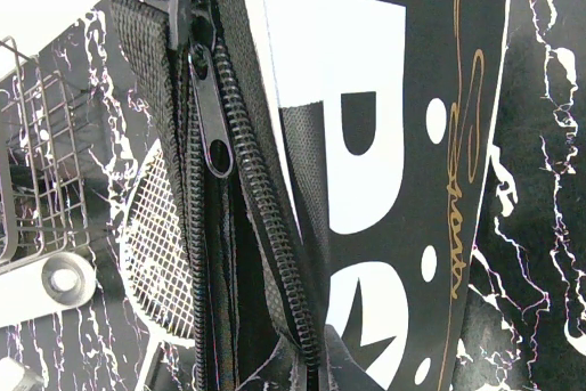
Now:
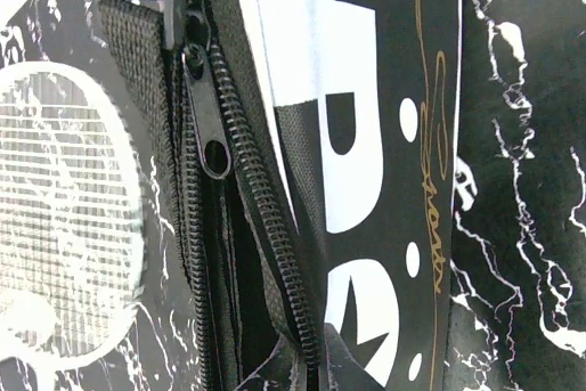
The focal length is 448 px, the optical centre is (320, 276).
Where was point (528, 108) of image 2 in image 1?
[574, 128]
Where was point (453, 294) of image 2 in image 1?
[483, 294]
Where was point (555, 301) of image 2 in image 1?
[581, 309]
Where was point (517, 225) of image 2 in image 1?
[552, 234]
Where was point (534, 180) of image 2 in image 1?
[573, 194]
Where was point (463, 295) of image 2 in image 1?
[493, 295]
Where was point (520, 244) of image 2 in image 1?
[553, 252]
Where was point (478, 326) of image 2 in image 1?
[504, 326]
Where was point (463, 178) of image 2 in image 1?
[505, 186]
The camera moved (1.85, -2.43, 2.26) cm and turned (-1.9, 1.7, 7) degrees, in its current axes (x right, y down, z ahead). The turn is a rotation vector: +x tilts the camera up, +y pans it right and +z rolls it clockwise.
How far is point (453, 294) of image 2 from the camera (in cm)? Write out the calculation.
Same point in image 1: (483, 294)
Lens distortion: small
With the camera's turn undone = (483, 294) rotated by (1.9, -1.7, -7) degrees = (468, 260)
Disparity in y = 260 - 294 = -34 px
Pixels from centre = 260 - 276 = -16 px
Depth = (focal length * move down - pixels from centre * move ahead) / disparity = (448 * (-2.43) - (-16) * 2.26) / (-34) = (-1088.64 - (-36.16)) / (-34) = -1052.48 / (-34) = 31.0 cm
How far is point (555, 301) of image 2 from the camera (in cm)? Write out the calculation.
Same point in image 1: (581, 309)
Lens distortion: small
With the camera's turn undone = (581, 309) rotated by (1.9, -1.7, -7) degrees = (564, 263)
Disparity in y = 263 - 301 = -38 px
Pixels from centre = 263 - 276 = -13 px
Depth = (focal length * move down - pixels from centre * move ahead) / disparity = (448 * (-2.43) - (-13) * 2.26) / (-38) = (-1088.64 - (-29.38)) / (-38) = -1059.26 / (-38) = 27.9 cm
